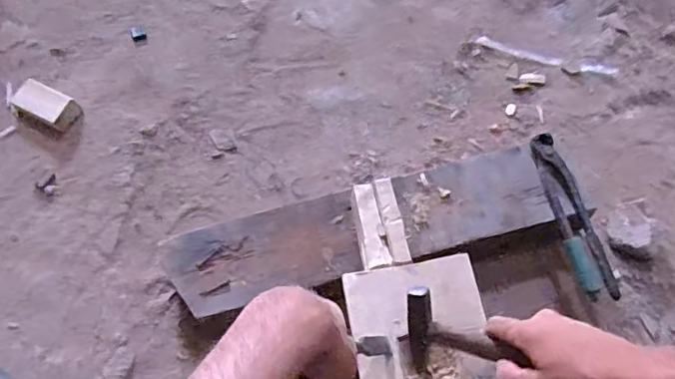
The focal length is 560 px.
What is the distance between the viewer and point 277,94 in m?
0.90

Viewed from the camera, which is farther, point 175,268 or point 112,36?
point 112,36

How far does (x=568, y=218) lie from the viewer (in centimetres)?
68.5

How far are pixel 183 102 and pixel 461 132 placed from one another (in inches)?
17.40

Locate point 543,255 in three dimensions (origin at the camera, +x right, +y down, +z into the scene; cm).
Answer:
(25.5, 8.2, 69.3)

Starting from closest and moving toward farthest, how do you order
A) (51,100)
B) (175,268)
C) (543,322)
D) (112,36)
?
(543,322) < (175,268) < (51,100) < (112,36)

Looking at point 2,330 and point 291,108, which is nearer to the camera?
point 2,330

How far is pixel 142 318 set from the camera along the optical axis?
725mm

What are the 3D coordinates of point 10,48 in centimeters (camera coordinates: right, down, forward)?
(-56.4, -24.4, 96.5)

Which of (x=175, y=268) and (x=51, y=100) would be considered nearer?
(x=175, y=268)

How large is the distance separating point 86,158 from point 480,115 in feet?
1.98

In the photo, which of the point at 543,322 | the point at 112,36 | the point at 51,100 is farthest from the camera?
the point at 112,36

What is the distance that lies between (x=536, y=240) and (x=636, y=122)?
29.6 centimetres

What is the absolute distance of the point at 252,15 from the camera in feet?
3.16

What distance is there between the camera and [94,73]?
36.23 inches

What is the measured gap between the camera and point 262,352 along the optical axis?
313 millimetres

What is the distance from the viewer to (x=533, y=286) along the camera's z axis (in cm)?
69.3

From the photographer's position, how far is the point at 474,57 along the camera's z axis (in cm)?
91.6

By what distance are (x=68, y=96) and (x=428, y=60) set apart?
0.57 m

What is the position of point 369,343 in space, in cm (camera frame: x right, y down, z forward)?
(3.0, 14.3, 51.9)

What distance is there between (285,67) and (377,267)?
450 millimetres

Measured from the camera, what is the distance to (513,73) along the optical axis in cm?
89.0

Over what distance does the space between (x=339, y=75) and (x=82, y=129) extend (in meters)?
0.41
